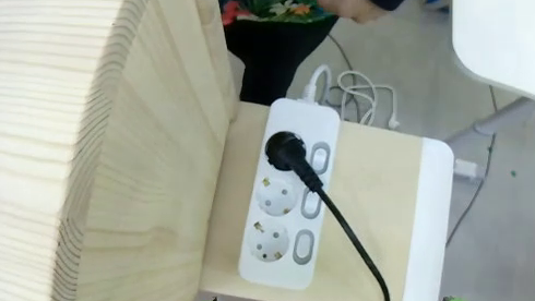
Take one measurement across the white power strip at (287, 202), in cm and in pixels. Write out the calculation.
Physical size ≈ 17.6 cm
Edges: (272, 286), (306, 102)
Apparent size = √((306 − 272)² + (286 − 102)²) = 187 px
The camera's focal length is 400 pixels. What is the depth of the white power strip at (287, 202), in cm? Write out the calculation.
Distance = focal length × physical size ÷ apparent size = 400 × 17.6 ÷ 187 = 37.6 cm
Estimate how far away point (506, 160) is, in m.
1.46
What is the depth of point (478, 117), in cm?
145.4
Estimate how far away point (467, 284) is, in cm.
137.8
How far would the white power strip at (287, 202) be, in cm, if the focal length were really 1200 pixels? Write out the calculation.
Distance = focal length × physical size ÷ apparent size = 1200 × 17.6 ÷ 187 = 112.9 cm
